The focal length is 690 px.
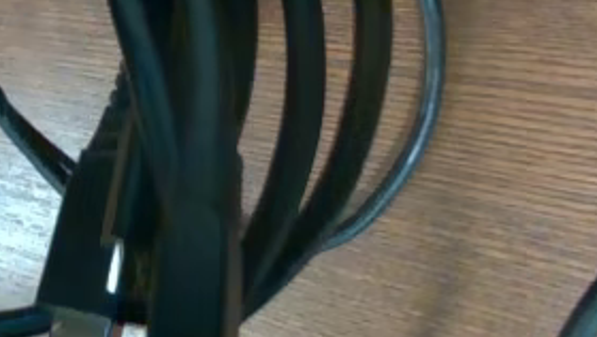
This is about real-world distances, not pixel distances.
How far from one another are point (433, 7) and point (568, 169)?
0.055 meters

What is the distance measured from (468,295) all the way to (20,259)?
7.37 inches

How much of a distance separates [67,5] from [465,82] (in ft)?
0.467

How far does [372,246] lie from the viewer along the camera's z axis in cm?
21.5

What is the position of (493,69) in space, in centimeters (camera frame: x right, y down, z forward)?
(5.1, -2.6, 18.8)

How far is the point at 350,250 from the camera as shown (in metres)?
0.219

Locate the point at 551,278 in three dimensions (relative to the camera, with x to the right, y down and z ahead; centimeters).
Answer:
(6.9, 3.0, 19.4)

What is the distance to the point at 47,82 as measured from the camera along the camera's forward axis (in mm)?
256

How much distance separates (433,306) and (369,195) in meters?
0.039

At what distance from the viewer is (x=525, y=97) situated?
7.32 inches

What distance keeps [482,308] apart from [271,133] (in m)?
0.082

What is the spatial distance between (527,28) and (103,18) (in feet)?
0.457

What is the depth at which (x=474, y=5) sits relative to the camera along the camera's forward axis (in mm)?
186

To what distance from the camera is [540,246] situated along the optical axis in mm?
193

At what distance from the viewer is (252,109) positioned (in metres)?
0.221

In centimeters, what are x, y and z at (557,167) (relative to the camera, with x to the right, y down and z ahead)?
(6.7, 0.0, 18.7)

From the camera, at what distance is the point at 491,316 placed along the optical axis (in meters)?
0.204

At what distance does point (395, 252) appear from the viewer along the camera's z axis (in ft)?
0.696
